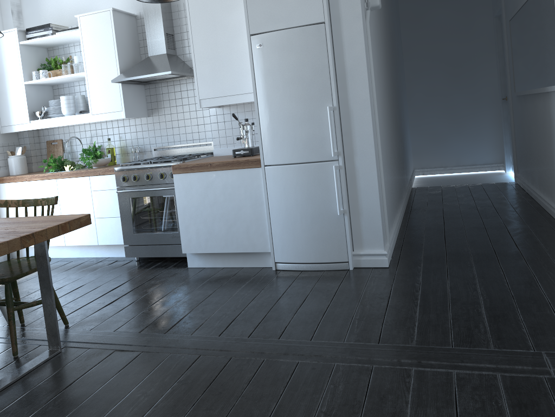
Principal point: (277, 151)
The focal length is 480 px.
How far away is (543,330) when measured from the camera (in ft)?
7.57

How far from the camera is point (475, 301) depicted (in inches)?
107

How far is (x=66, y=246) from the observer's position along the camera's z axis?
484cm

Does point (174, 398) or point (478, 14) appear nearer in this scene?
point (174, 398)

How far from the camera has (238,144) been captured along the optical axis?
14.6 ft

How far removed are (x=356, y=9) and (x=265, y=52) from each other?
0.72 meters

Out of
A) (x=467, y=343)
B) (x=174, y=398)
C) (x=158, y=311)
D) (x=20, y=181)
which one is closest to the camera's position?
(x=174, y=398)

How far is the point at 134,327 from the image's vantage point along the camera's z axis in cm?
288

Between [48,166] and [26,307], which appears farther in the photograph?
[48,166]

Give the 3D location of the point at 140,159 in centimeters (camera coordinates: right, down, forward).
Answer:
(-140, 9, 490)

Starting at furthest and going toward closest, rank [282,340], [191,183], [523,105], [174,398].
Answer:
[523,105] > [191,183] > [282,340] > [174,398]

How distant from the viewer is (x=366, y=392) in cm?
196

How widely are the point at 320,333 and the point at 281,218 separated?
1.21 meters

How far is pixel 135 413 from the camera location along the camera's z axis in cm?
198

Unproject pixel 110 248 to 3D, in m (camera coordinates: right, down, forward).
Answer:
(-1.63, 0.95, 4.67)

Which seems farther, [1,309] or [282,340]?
[1,309]

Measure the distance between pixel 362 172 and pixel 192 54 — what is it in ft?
5.87

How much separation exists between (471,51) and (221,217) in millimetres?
5598

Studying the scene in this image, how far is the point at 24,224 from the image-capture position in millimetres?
2703

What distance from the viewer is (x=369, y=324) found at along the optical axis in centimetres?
257

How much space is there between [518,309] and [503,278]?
480 millimetres

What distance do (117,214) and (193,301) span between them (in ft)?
5.52

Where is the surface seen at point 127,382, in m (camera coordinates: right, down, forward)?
(-0.71, 1.08, 2.24)
